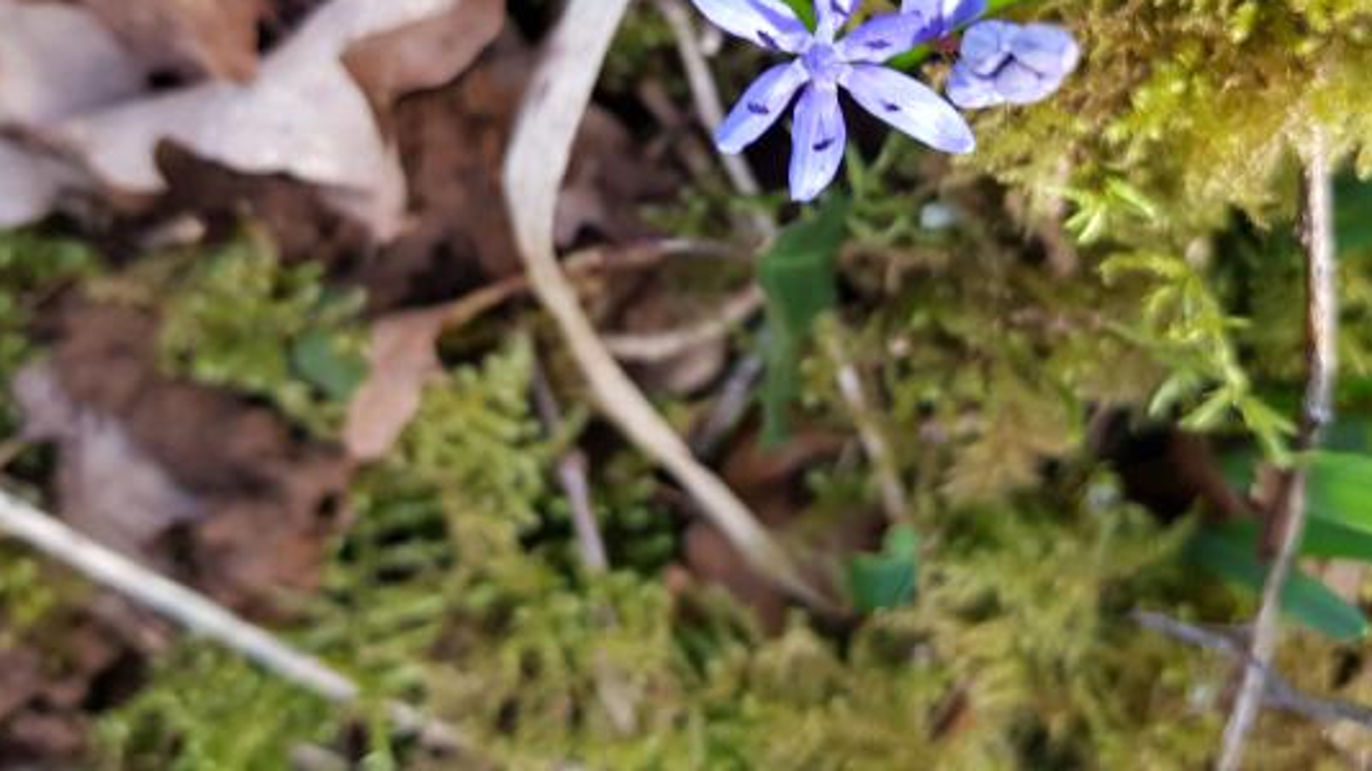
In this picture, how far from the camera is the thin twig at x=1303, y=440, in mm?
240 mm

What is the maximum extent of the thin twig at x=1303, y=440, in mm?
67 mm

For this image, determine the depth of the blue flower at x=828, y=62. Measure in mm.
195 mm

